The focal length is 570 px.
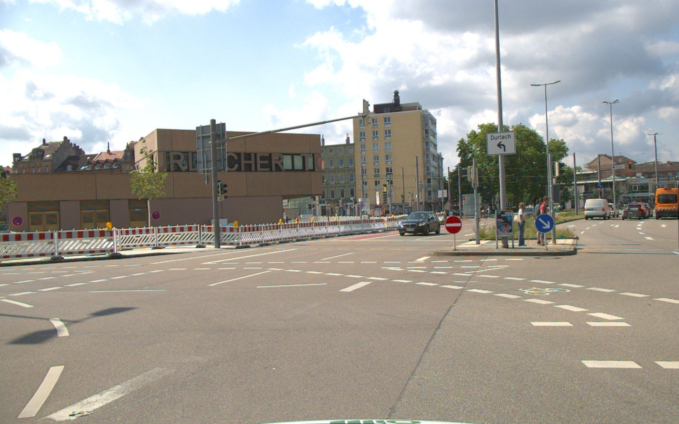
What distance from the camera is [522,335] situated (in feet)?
22.4

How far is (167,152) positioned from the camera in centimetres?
4060

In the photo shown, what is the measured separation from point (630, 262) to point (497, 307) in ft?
26.2

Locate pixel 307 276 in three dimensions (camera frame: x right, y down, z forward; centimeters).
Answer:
(-89, 153, 1357)

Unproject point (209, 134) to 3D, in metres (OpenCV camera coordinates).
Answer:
(-7.01, -3.64, 29.49)

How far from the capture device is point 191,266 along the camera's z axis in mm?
16786

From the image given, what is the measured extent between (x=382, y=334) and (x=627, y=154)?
7089 cm

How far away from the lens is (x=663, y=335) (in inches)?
262

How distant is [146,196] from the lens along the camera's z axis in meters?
32.6

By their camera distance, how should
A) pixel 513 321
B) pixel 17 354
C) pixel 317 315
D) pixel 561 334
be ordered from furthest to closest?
pixel 317 315 → pixel 513 321 → pixel 561 334 → pixel 17 354

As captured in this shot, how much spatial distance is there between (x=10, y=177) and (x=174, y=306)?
25.1 metres

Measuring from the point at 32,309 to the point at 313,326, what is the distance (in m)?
5.03

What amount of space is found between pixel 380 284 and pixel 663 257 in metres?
9.33

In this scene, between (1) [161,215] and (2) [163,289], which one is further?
(1) [161,215]

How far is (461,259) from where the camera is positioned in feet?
56.5

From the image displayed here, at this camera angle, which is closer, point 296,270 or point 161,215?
point 296,270

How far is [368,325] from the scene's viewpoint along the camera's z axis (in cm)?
745

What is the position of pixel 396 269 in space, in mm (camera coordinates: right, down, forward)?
(1336, 1501, 14792)

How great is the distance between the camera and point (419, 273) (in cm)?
1366

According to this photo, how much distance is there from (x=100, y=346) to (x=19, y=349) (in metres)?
0.87

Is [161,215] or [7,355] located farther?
[161,215]

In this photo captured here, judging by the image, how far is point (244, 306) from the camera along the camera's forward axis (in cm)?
931

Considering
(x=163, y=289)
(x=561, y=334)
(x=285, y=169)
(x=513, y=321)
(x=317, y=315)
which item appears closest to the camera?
(x=561, y=334)
